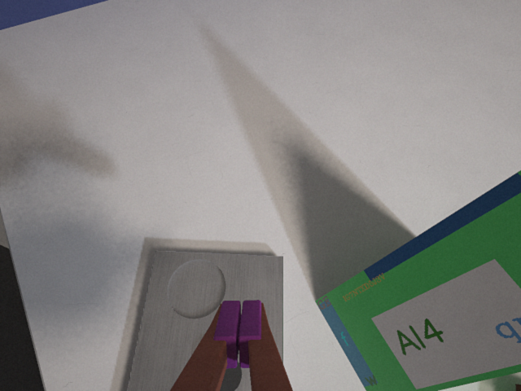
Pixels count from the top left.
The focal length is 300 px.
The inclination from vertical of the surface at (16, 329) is 0°.
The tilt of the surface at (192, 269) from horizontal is 0°.
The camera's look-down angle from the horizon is 62°.
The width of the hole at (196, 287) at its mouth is 4.2 centimeters.
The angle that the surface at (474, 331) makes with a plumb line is 31°.
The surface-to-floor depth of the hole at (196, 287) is 0.4 centimeters.
